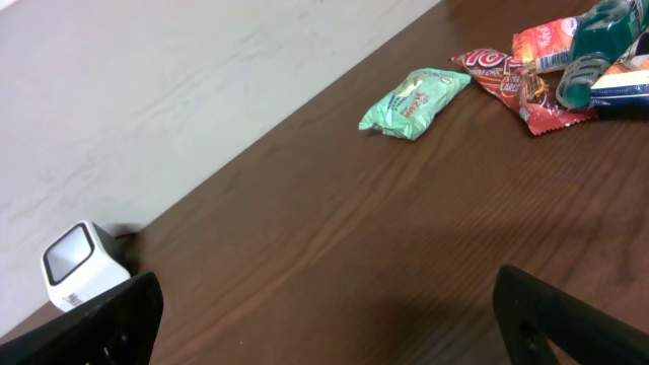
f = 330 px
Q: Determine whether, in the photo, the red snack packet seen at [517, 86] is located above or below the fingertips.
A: above
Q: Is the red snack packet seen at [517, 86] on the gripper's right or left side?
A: right
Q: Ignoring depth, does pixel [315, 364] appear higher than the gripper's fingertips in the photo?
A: no
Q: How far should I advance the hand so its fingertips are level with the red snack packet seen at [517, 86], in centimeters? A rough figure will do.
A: 27 centimeters
